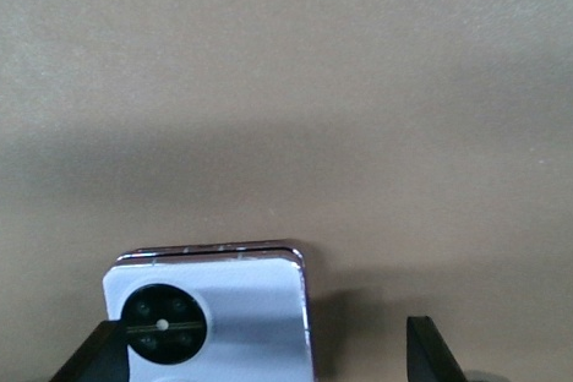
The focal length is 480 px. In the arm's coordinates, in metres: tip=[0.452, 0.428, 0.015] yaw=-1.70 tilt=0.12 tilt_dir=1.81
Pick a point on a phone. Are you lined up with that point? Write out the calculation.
Phone: at (213, 315)
Where the gripper would land: (269, 324)
Offset right in the picture: about -0.019 m
Offset up in the picture: about 0.003 m
Picture right, in the arm's axes = (cos(yaw), sin(yaw)) = (cos(-1.70), sin(-1.70)) = (-0.129, -0.992)
Picture up, in the arm's axes = (-sin(yaw), cos(yaw)) = (0.992, -0.129)
Move = offset right * picture right + offset up * picture up = -0.019 * (-0.129, -0.992) + 0.003 * (0.992, -0.129) = (0.005, 0.018) m
New position = tip + move = (0.452, 0.428) + (0.005, 0.018) = (0.457, 0.446) m
Length of the move = sqrt(0.005^2 + 0.018^2) = 0.019 m
Lined up (within 0.02 m)? 0.019 < 0.02, so yes
